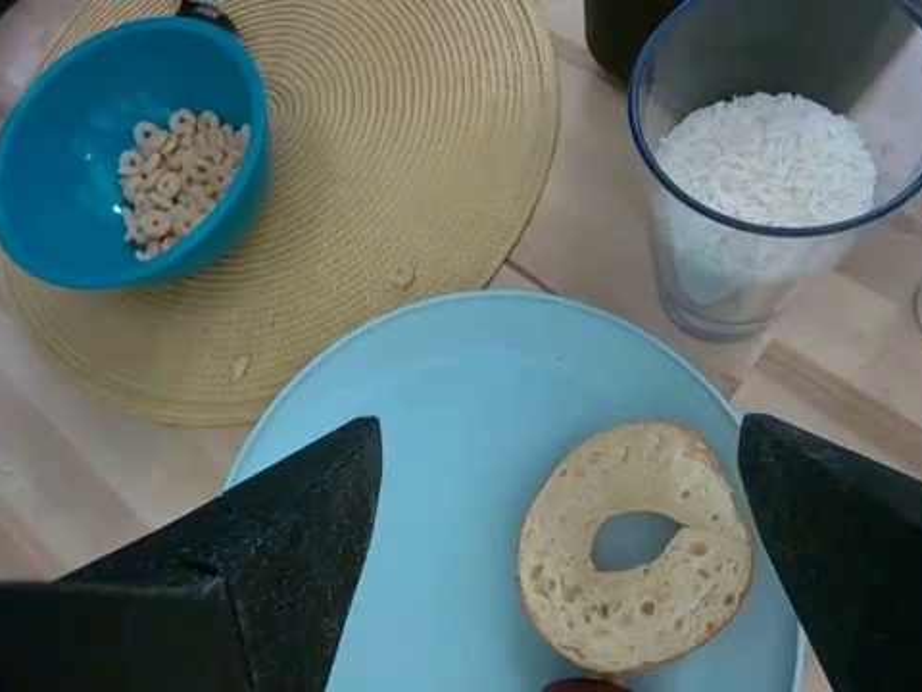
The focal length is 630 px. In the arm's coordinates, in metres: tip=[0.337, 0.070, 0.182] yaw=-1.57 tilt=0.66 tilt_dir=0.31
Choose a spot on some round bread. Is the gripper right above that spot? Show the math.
Round bread: pixel (636, 548)
Spot straight below the gripper: (633, 490)
Offset right in the picture ≈ -0.001 m
Offset up in the picture ≈ -0.024 m
Picture right, in the arm's axes = (cos(yaw), sin(yaw)) = (cos(-1.57), sin(-1.57)) = (0.001, -1.000)
Picture up, in the arm's axes = (-sin(yaw), cos(yaw)) = (1.000, 0.001)
Move = offset right × picture right + offset up × picture up = -0.001 × (0.001, -1.000) + (-0.024) × (1.000, 0.001) = (-0.024, 0.001) m
Goal = tip + move = (0.337, 0.070) + (-0.024, 0.001) = (0.313, 0.071) m
Distance to move = √((-0.024)² + 0.001²) = 0.024 m
Lined up (within 0.02 m)? 0.024 ≥ 0.02, so no
